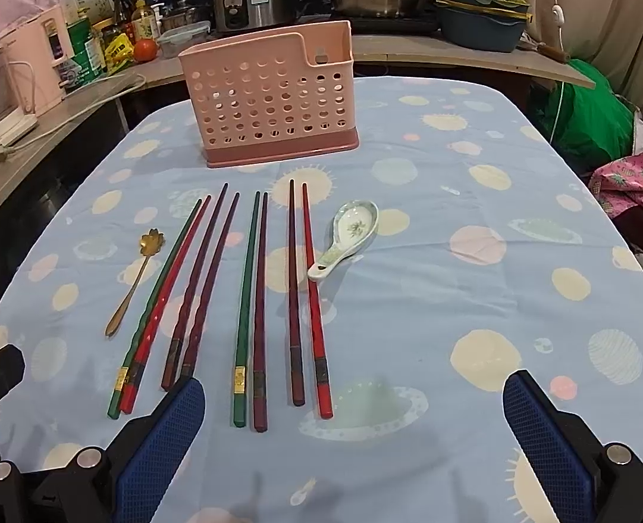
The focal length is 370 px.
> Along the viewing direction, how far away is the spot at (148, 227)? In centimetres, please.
around 35.8 cm
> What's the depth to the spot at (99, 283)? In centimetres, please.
around 30.8 cm
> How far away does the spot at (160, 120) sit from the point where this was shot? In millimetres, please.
around 597 mm
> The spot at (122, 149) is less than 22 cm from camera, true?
nope
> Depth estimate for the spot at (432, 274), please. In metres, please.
around 0.270 m
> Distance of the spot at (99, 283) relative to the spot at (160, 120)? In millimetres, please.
around 409 mm
